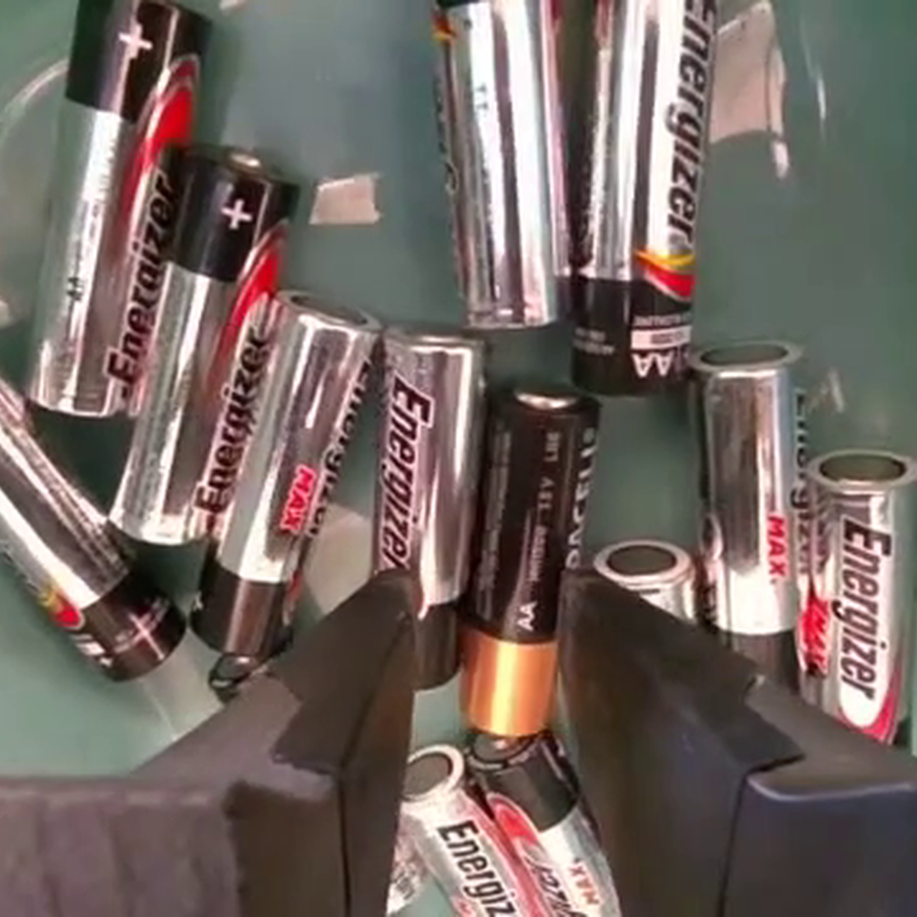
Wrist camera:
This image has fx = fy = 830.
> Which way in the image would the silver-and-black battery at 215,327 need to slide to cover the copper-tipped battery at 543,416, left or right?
right
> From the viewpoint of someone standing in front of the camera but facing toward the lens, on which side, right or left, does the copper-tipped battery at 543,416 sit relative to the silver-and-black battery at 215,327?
left
